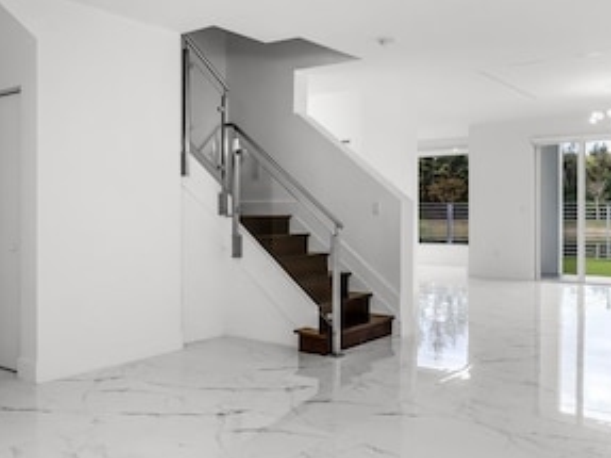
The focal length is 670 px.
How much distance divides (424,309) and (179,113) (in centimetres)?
396

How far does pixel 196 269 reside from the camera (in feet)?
20.4

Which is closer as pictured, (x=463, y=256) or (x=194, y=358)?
(x=194, y=358)

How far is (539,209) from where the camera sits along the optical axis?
11139mm

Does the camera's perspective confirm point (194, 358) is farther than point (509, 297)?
No

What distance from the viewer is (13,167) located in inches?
201

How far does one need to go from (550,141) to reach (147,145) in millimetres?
7492

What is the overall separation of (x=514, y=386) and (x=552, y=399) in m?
0.35

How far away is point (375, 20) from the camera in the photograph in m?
5.42

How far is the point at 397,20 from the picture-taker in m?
5.41

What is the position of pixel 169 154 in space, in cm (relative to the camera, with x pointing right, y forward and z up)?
(-114, 573, 63)

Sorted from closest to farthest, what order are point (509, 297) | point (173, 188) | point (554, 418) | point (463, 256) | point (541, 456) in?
point (541, 456)
point (554, 418)
point (173, 188)
point (509, 297)
point (463, 256)

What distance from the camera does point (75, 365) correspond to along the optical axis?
5016mm

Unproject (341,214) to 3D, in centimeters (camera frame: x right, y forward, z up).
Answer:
(39, 713, 16)

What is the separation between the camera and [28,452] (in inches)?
135

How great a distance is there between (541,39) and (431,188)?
7919mm

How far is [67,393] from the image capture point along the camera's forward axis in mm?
4531

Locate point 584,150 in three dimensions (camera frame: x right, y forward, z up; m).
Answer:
(4.49, 10.66, 1.27)

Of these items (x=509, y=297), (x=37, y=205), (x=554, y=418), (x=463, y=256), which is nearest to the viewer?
(x=554, y=418)

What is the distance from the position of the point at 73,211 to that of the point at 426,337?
341 centimetres

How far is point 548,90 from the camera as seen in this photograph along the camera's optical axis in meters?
8.46

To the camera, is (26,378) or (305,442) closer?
(305,442)

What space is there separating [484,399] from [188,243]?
9.84ft
